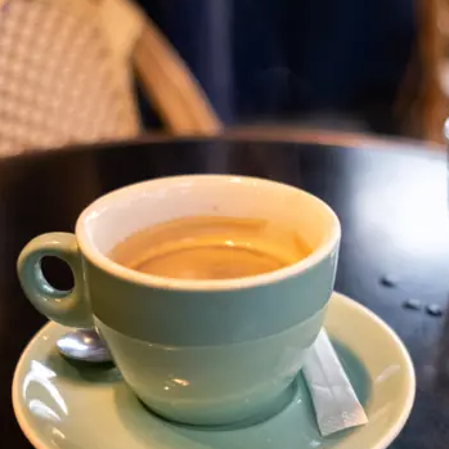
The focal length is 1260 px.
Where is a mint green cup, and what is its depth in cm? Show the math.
Location: (194, 317)
Endpoints: (17, 265), (320, 322)
Span in the image = sqrt((320 - 17)^2 + (322 - 265)^2) = 308 px
Actual span ≈ 10.9 cm
Distance from the camera = focal length * actual span / span in the image = 1260 * 10.9 / 308 = 44.6 cm
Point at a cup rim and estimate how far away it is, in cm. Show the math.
Location: (191, 282)
Endpoints: (77, 238), (337, 243)
Span in the image = sqrt((337 - 77)^2 + (243 - 238)^2) = 260 px
Actual span ≈ 9.0 cm
Distance from the camera = focal length * actual span / span in the image = 1260 * 9.0 / 260 = 43.6 cm
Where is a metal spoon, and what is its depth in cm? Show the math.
Location: (84, 346)
Endpoints: (57, 341), (109, 353)
Span in the image = sqrt((109 - 57)^2 + (353 - 341)^2) = 53 px
Actual span ≈ 2.1 cm
Distance from the camera = focal length * actual span / span in the image = 1260 * 2.1 / 53 = 49.9 cm
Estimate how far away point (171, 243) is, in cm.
50.0
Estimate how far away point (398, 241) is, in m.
0.622
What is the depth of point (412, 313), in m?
0.554
